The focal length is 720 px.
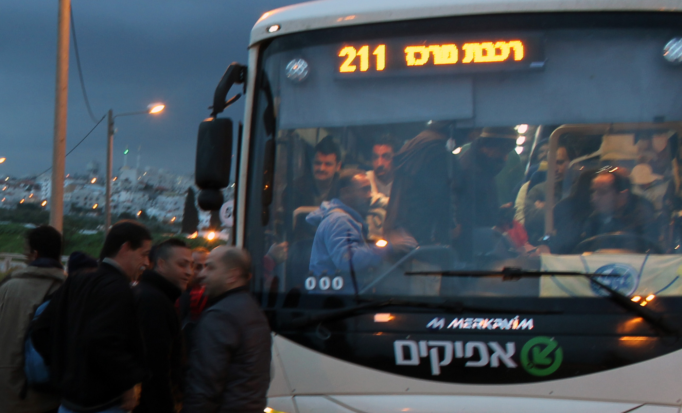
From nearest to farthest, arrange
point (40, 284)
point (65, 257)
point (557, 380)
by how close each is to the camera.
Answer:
point (557, 380), point (40, 284), point (65, 257)

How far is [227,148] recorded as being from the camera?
12.3 ft

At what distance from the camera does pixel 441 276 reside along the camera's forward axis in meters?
3.34

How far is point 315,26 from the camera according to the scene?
379 centimetres

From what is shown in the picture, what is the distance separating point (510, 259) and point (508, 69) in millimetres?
932

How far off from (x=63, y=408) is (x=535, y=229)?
238 cm

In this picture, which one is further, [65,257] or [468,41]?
[65,257]

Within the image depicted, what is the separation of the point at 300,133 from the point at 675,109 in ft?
5.98

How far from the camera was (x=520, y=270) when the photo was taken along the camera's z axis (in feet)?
10.8

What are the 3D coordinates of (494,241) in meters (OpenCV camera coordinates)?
(0.71, 0.16, 3.35)

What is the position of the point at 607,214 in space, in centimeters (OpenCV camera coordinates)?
(125, 4, 339)

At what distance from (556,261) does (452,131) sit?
790 mm

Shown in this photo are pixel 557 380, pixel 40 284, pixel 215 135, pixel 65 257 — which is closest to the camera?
pixel 557 380

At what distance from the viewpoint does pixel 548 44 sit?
354 centimetres

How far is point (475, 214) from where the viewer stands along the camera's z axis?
3410 mm

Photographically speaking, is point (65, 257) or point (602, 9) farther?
point (65, 257)

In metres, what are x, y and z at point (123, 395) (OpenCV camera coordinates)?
(-1.01, 0.88, 3.35)

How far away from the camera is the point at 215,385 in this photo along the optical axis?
121 inches

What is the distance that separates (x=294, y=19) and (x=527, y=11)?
1.21 meters

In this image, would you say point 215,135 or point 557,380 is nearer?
point 557,380

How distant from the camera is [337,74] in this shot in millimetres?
3711

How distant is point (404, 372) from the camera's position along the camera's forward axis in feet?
10.6

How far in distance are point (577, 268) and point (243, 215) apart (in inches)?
66.6
